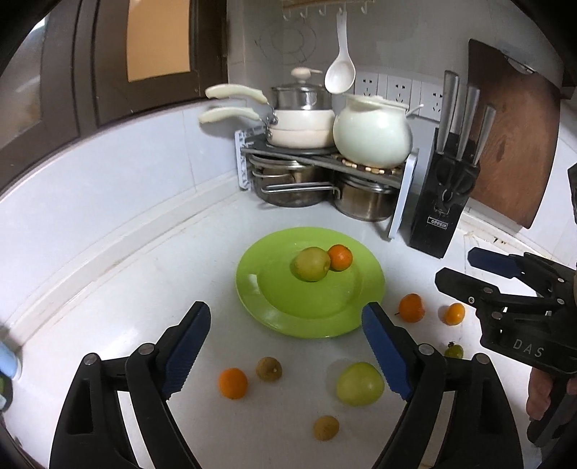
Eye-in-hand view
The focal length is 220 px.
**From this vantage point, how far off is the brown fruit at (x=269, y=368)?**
20.5 centimetres

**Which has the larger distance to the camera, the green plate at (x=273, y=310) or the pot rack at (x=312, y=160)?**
The pot rack

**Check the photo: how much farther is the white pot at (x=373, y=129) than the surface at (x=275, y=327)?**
5.6 centimetres

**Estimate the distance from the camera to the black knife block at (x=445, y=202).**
31.1 centimetres

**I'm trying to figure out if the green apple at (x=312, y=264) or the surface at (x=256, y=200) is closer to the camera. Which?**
The green apple at (x=312, y=264)

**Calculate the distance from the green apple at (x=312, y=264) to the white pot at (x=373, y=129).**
23.9 centimetres

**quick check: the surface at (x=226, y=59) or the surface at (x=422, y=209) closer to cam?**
The surface at (x=422, y=209)

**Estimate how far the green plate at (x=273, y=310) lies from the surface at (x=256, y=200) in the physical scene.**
33.3 centimetres

